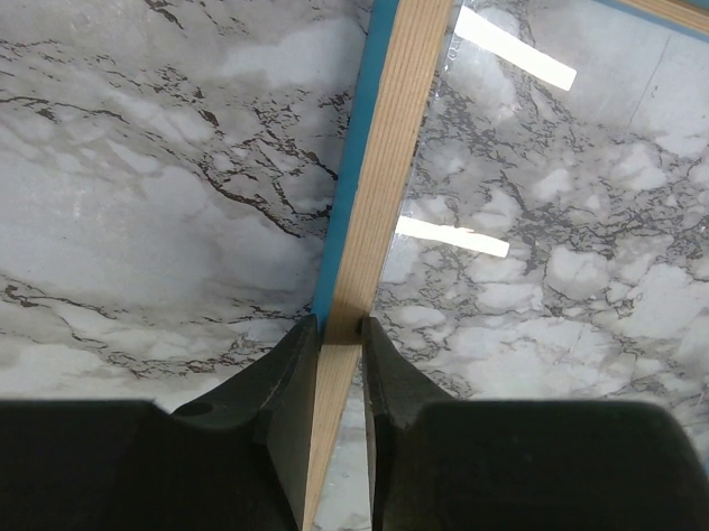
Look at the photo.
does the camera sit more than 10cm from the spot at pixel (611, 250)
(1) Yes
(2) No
1

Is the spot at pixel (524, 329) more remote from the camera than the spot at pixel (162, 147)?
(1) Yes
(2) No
1

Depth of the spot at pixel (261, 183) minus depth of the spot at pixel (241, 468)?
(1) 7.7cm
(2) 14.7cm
1

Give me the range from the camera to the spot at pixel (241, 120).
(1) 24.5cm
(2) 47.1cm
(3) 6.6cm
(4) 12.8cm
4

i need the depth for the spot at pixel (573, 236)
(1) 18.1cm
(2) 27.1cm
1

